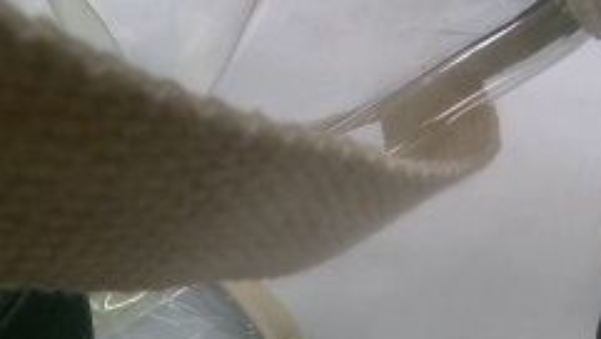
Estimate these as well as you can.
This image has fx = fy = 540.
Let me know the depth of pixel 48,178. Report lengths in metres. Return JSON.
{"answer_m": 0.040}

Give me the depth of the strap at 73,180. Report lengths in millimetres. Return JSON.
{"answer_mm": 40}

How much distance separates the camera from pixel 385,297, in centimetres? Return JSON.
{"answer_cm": 20.1}

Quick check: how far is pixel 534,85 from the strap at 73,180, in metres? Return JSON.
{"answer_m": 0.405}

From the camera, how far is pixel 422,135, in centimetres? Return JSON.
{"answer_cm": 12.1}

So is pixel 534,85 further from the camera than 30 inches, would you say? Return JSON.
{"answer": false}

